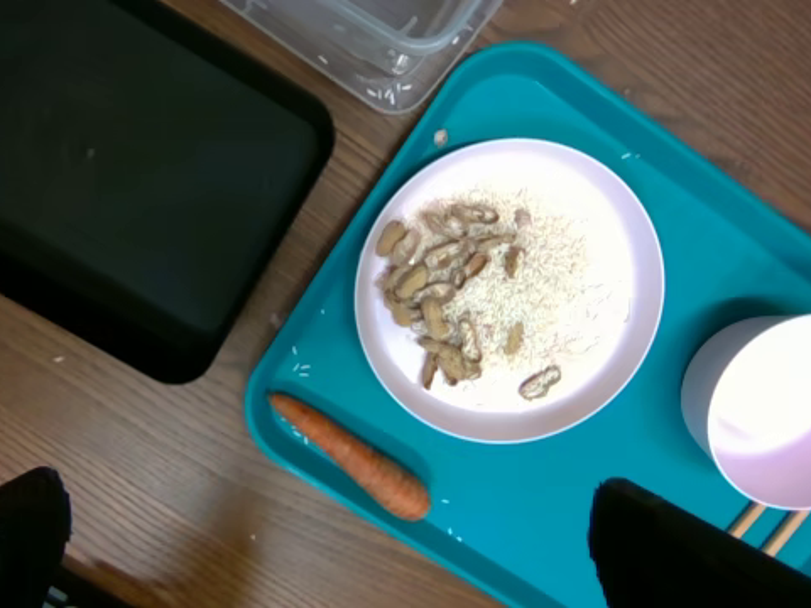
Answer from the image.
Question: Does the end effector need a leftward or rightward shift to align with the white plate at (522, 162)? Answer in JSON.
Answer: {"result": "right"}

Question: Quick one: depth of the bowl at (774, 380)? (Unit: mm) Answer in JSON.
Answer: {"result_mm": 350}

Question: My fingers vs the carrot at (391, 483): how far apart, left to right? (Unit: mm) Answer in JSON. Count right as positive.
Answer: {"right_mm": 38}

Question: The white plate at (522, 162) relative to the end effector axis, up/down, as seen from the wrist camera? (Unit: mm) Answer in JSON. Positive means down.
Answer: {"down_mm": -4}

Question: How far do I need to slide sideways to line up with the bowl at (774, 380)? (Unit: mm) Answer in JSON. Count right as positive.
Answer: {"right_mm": 285}

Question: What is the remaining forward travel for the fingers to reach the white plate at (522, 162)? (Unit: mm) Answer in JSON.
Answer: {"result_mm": 264}

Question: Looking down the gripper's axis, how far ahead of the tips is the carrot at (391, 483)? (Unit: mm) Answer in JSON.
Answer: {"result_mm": 193}

